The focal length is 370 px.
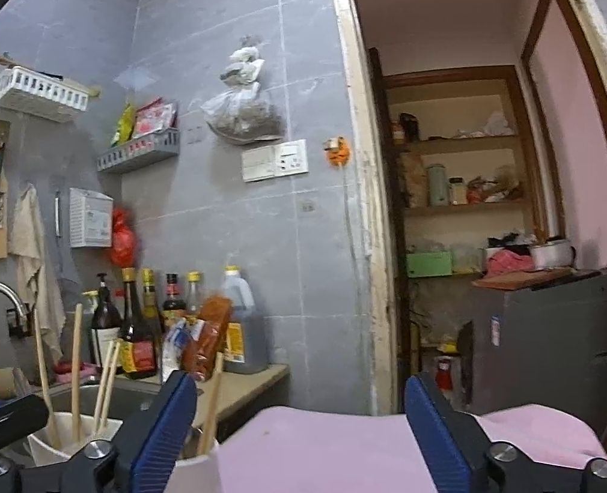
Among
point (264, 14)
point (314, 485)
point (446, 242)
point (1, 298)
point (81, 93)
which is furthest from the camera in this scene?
point (446, 242)

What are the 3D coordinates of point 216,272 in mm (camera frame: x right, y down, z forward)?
(-229, 66, 950)

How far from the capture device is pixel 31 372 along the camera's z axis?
0.694 m

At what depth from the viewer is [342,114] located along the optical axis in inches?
33.79

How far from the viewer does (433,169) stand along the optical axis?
2021 millimetres

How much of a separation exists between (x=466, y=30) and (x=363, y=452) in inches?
91.04

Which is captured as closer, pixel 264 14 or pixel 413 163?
pixel 264 14

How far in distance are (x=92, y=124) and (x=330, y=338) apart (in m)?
0.937

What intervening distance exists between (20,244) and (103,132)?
47.5cm

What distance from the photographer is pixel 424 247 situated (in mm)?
2053

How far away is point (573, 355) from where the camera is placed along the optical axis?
94.2 cm

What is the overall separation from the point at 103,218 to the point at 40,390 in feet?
1.611

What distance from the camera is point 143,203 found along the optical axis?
104.9 cm

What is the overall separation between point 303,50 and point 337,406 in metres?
0.920

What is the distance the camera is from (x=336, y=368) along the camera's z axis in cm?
83.9

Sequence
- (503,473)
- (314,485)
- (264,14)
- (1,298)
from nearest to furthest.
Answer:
(503,473), (314,485), (1,298), (264,14)

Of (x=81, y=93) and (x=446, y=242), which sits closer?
(x=81, y=93)

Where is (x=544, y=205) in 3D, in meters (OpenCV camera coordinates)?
(1.303, -0.249, 1.689)

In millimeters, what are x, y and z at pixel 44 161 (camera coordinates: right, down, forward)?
(-688, -244, 795)

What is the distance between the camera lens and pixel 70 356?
80.2 centimetres

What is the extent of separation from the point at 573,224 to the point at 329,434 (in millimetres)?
1641

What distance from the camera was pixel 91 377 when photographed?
769 millimetres

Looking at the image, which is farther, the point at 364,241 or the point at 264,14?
the point at 264,14
